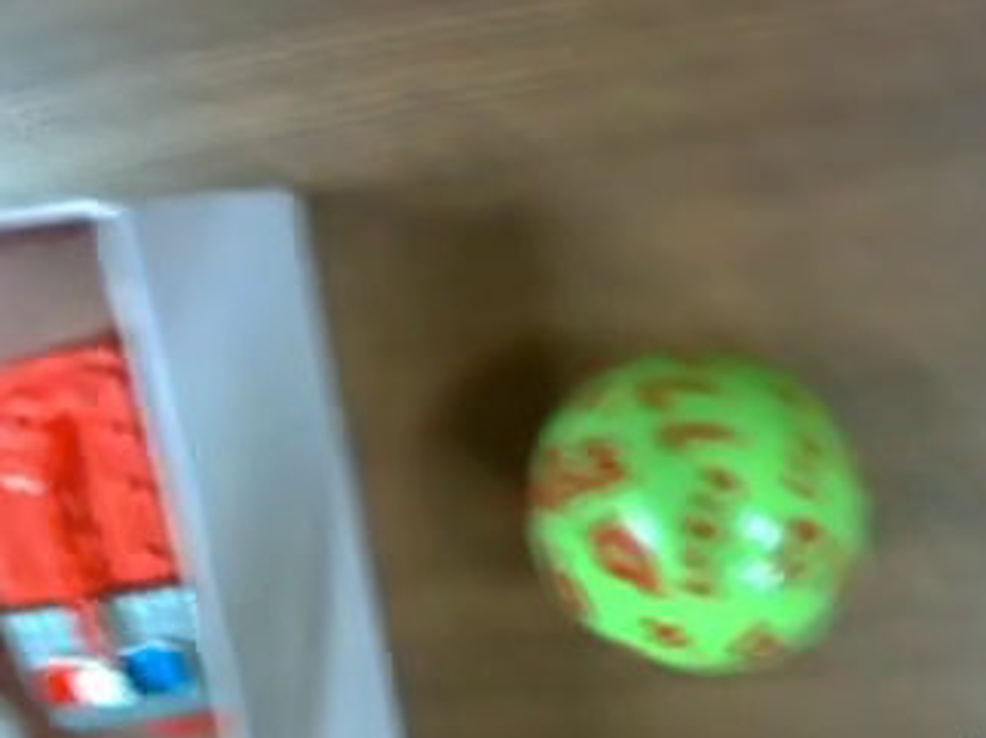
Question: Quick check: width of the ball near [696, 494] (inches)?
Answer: 2.5 in

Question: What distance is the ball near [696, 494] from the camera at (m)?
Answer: 0.177 m

